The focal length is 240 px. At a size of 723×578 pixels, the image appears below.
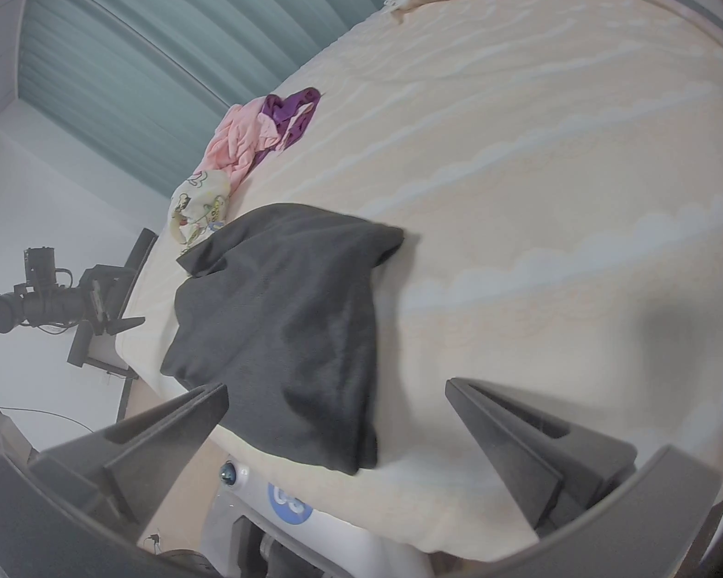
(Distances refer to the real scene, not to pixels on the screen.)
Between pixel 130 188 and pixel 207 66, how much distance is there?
5.657ft

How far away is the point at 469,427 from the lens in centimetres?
7.6

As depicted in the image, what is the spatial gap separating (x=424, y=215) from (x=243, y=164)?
0.422m

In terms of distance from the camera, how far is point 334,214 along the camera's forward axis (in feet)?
0.585

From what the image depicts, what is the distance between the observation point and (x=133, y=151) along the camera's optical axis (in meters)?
1.457

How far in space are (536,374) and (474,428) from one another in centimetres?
3.1

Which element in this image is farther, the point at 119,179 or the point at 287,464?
the point at 119,179

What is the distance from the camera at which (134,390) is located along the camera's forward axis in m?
1.738

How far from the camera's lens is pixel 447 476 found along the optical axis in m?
0.081

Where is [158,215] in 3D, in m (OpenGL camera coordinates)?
(-2.274, 0.804, -2.022)

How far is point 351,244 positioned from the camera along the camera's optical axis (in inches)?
4.79

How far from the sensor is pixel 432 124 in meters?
0.165

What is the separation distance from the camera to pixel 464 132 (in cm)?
14.3

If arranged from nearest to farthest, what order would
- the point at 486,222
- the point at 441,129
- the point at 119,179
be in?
1. the point at 486,222
2. the point at 441,129
3. the point at 119,179

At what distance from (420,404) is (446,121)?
0.191 metres

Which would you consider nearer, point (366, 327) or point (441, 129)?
point (366, 327)

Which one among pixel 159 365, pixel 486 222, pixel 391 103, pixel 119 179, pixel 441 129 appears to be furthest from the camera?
pixel 119 179

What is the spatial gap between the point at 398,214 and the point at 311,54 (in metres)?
1.627

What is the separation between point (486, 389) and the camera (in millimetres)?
86

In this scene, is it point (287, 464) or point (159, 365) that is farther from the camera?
point (159, 365)

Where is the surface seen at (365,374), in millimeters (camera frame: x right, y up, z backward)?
(3, -41, -112)

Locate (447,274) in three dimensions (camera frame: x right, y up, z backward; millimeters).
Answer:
(42, 7, -115)

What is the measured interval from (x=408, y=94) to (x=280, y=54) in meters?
1.542
